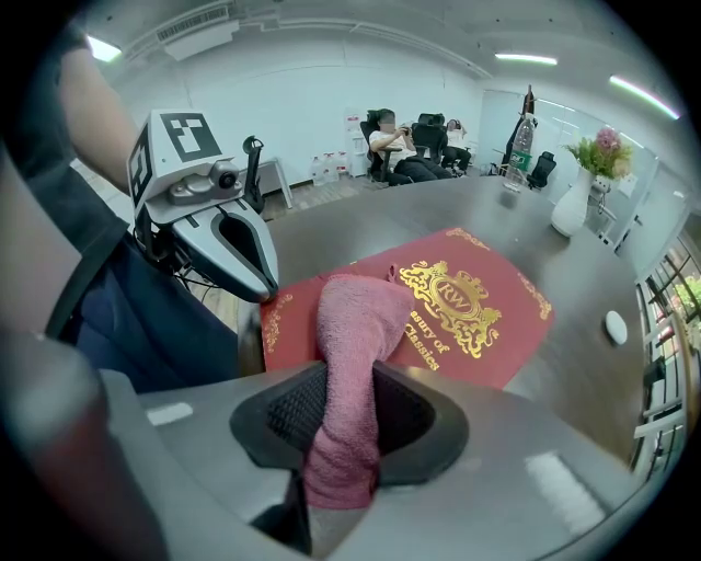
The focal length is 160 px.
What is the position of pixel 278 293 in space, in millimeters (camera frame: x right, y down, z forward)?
(-72, 12, 161)

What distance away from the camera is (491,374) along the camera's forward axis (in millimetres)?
88

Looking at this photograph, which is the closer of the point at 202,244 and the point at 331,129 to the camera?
the point at 202,244

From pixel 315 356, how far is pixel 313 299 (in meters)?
0.054

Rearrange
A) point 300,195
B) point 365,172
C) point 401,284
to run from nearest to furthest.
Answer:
point 401,284
point 300,195
point 365,172

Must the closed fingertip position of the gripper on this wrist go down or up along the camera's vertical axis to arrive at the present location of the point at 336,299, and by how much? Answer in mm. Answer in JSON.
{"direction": "up", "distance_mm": 39}

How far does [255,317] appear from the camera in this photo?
20.1 centimetres

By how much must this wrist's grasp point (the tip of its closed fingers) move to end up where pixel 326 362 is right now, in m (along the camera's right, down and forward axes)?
(-0.007, -0.001, -0.008)

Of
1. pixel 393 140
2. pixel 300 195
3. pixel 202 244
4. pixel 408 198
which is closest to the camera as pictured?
pixel 202 244

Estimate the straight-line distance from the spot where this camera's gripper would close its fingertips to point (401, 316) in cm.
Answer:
5.4

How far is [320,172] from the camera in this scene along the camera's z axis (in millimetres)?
2693

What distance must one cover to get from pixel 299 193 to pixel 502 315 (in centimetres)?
306.6

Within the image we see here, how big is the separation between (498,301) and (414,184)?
18.63 inches

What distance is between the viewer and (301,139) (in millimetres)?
2210

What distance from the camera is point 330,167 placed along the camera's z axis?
2.678 metres

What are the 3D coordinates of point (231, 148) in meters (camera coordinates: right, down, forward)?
(-1.793, -2.021, 1.785)

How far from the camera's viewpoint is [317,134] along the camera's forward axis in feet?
7.317

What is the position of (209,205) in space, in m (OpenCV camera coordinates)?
(-0.129, -0.070, 0.118)

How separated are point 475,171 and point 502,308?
4.936m

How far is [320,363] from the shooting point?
97 mm

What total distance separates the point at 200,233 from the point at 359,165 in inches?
134.84

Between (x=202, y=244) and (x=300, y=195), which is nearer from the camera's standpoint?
(x=202, y=244)

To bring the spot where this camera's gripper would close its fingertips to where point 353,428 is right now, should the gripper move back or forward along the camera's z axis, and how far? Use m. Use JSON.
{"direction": "back", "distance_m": 0.029}

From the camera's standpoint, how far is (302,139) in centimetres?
221.5

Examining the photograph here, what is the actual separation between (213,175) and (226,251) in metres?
0.077

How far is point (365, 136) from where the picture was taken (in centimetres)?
148.5

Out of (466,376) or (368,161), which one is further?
(368,161)
